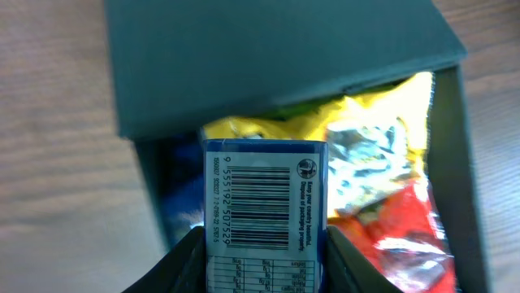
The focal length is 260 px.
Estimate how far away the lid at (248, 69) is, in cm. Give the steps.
Physical span ≈ 18.3 cm
Endpoints: (112, 69), (435, 69)
Span in the image = 435 − 112 = 323 px
Depth = focal length × physical span / span in the image = 260 × 18.3 / 323 = 14.7 cm
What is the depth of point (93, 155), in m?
0.20
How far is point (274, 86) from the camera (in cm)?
14.0
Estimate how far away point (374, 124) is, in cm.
17.8
